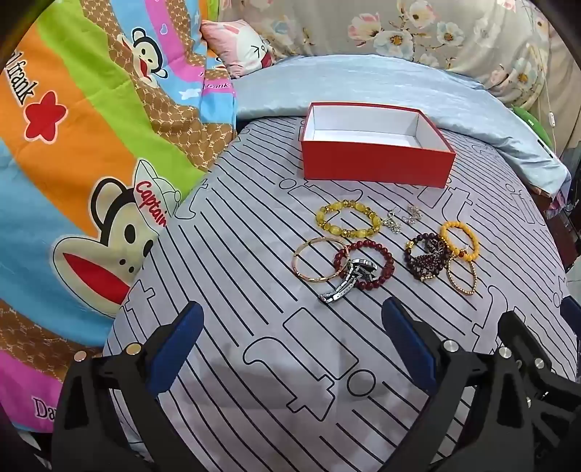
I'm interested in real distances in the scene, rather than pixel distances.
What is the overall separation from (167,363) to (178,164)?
0.377m

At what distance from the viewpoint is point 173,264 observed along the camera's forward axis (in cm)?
25.5

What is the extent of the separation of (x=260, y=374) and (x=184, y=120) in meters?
0.498

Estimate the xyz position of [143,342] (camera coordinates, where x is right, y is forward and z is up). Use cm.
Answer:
(-16.4, 18.7, -11.9)

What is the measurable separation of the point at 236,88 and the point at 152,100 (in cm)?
41.2

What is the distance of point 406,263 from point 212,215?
25.9cm

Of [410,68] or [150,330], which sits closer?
[150,330]

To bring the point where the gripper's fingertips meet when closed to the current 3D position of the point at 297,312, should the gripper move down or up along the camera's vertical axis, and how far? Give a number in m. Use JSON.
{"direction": "down", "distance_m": 0.040}

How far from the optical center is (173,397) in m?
0.155

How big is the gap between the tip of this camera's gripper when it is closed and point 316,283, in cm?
10.2

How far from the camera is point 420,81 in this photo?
63.4cm

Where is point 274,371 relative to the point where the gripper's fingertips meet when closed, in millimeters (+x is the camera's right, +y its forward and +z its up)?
(-14, 43, -87)

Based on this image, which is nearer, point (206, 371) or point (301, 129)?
point (206, 371)

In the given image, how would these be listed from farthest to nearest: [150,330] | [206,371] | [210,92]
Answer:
[210,92], [150,330], [206,371]

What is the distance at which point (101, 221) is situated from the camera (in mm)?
199

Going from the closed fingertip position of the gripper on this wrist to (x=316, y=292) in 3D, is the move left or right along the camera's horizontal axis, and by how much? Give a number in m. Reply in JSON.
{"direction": "right", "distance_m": 0.026}

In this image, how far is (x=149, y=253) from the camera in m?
0.265

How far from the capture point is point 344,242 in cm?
25.6

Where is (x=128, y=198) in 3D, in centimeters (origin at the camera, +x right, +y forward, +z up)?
(-21.9, 24.0, 5.1)

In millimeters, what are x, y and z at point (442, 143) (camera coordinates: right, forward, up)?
(244, 278, 148)

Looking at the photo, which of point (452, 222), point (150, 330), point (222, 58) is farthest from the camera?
point (222, 58)

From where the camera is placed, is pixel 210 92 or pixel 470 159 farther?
pixel 210 92

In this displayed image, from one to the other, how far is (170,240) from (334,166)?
25.3 cm

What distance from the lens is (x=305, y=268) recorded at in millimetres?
240

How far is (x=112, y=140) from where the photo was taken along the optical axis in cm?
21.1

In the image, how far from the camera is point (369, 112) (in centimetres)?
38.2

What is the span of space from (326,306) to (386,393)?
0.106 meters
